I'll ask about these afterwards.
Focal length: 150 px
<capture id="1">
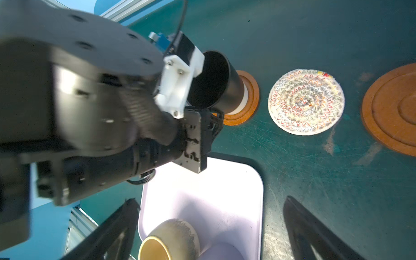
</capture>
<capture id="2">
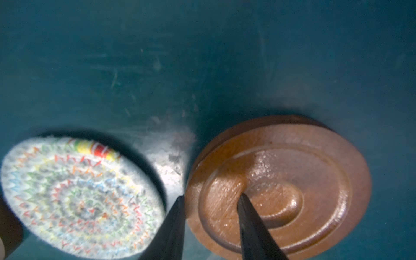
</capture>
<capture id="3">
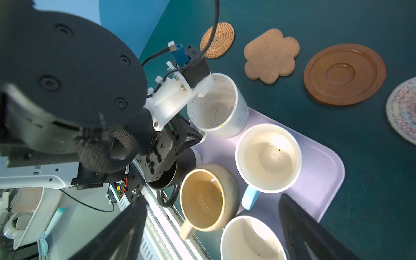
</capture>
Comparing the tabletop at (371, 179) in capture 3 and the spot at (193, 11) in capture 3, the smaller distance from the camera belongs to the tabletop at (371, 179) in capture 3.
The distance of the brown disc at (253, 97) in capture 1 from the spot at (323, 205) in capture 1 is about 7.6 inches.
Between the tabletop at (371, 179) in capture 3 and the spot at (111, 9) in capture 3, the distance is 30.0 inches.
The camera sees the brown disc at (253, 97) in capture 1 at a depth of 11.5 inches.
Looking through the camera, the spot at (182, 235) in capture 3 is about 9.8 inches away.
